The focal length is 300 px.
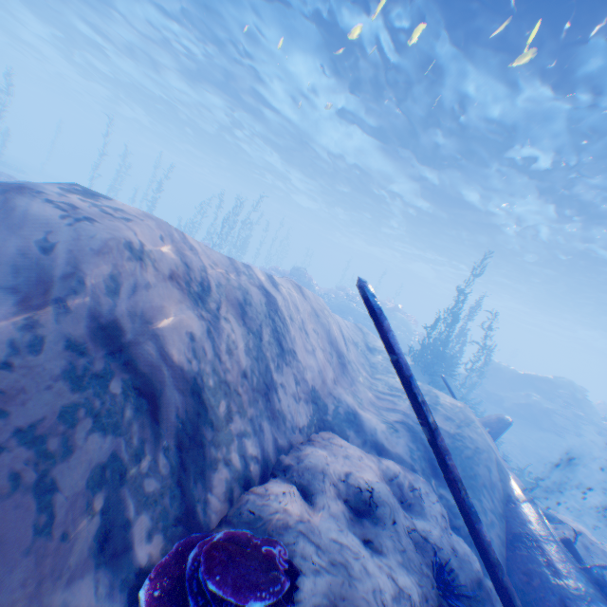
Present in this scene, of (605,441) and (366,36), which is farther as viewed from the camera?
(605,441)

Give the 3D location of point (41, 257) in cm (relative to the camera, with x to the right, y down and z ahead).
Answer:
(-256, -45, 296)

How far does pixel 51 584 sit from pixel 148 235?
3466mm

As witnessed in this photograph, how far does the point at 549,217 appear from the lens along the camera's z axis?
1805cm

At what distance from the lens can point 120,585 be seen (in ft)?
8.41

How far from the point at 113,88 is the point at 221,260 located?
42603 mm

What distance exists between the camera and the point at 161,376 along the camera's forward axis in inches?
132

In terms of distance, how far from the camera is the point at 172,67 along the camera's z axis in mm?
22219

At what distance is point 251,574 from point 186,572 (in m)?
0.76

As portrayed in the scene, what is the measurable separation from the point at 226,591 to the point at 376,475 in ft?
10.6

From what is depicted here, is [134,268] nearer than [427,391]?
Yes

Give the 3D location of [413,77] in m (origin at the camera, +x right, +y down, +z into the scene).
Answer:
(4.52, -9.33, 12.52)

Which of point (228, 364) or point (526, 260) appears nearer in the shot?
point (228, 364)

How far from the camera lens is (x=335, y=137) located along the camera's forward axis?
21.0 meters

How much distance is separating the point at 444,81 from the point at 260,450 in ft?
48.0

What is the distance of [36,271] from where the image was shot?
2879 millimetres

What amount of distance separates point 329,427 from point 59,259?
5189 mm

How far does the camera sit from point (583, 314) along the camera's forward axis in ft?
113

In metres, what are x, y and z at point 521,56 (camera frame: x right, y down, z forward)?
(5.99, -6.80, 8.35)

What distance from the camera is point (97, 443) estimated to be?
266cm

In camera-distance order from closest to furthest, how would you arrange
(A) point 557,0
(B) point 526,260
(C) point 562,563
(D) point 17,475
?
1. (D) point 17,475
2. (C) point 562,563
3. (A) point 557,0
4. (B) point 526,260

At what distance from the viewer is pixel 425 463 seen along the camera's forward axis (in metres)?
6.62

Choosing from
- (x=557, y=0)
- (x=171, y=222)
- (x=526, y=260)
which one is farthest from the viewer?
(x=171, y=222)
